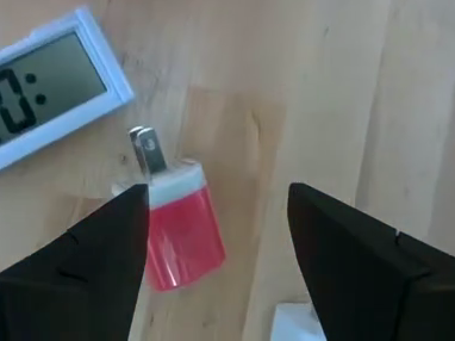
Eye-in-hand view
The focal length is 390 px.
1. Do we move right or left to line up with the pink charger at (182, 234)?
left
